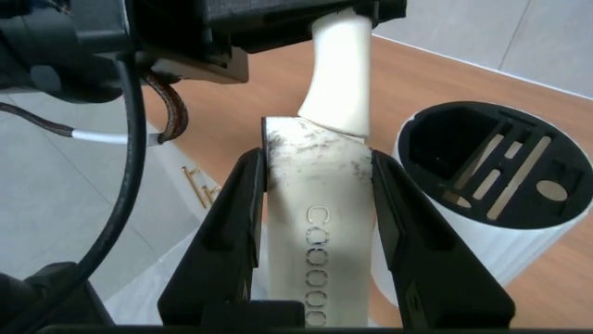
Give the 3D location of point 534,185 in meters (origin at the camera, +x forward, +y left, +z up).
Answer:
(0.223, -0.178, -0.015)

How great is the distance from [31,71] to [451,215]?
0.889 ft

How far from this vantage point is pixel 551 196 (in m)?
0.215

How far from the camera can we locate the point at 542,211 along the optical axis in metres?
0.206

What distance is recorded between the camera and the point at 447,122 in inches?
10.88

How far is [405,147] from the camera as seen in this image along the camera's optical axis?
246 mm

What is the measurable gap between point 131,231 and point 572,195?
1.189m

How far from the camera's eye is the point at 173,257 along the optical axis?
4.133ft

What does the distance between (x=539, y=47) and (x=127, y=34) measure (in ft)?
2.212

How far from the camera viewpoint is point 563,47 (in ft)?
1.693

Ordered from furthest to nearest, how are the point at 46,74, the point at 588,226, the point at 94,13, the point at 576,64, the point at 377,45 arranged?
the point at 377,45
the point at 576,64
the point at 588,226
the point at 46,74
the point at 94,13

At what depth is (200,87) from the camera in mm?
716

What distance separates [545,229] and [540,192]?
0.035 m

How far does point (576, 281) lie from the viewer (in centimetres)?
32.8

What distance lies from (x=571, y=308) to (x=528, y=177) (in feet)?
0.639

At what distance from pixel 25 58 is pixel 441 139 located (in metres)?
0.309

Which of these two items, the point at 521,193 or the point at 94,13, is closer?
the point at 94,13

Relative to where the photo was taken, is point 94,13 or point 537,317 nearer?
point 94,13

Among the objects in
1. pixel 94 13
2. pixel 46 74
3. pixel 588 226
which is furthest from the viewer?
pixel 588 226

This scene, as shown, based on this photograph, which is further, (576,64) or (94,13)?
(576,64)

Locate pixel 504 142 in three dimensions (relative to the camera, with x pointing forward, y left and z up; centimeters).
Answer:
(24.3, -17.0, 1.9)

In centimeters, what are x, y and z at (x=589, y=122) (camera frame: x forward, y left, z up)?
(49.3, -48.3, 6.9)

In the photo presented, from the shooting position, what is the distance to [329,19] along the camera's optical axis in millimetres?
163
